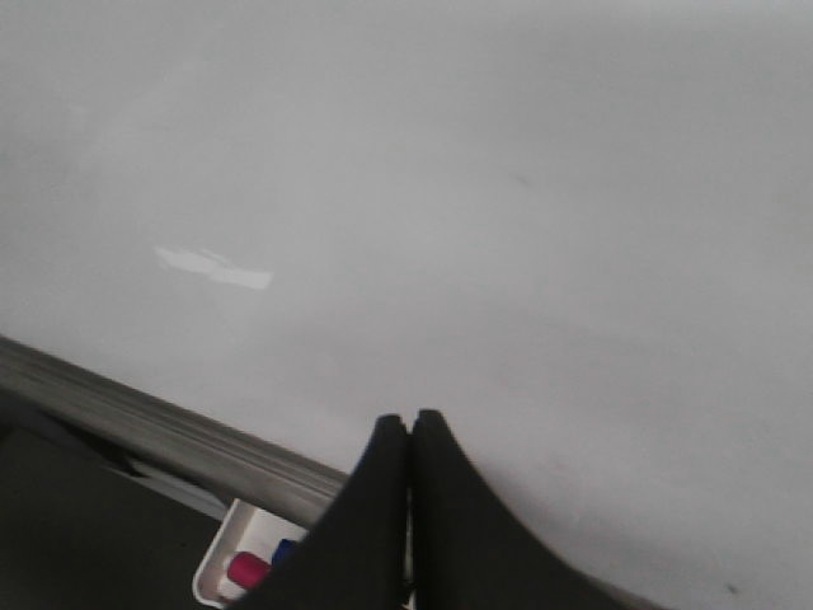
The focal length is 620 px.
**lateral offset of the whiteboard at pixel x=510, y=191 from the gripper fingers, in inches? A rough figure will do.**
About 1 in to the right.

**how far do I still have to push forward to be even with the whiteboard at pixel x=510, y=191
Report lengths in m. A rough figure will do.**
Approximately 0.08 m.

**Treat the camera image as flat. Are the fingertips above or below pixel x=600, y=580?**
The fingertips appear above pixel x=600, y=580 in the camera image.

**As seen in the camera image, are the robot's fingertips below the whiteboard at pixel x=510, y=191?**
Yes.

